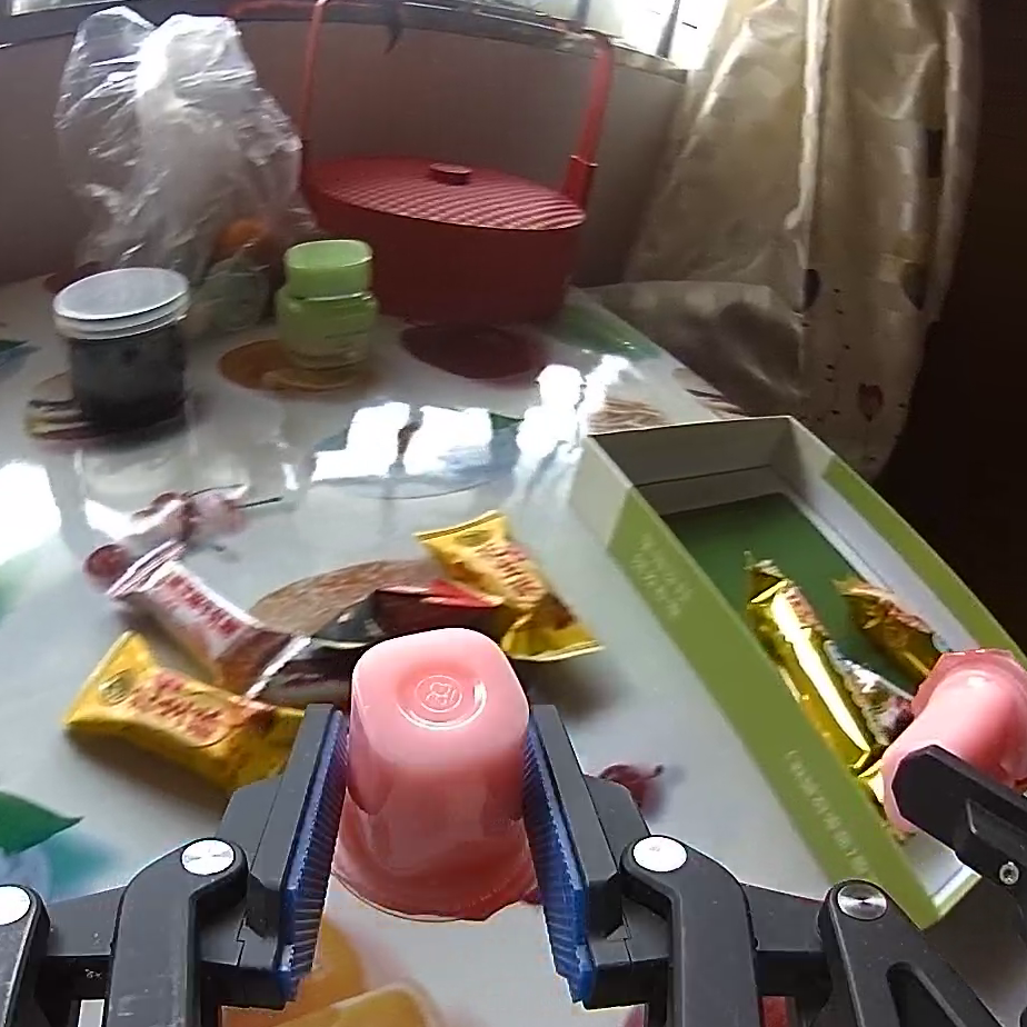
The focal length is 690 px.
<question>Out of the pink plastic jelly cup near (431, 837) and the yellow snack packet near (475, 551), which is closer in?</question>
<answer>The pink plastic jelly cup.</answer>
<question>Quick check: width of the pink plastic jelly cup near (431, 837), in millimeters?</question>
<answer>27 millimeters.</answer>
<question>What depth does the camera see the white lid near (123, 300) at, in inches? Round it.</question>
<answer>12 inches.</answer>
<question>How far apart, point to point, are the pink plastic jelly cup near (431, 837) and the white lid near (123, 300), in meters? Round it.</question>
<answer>0.30 meters.</answer>
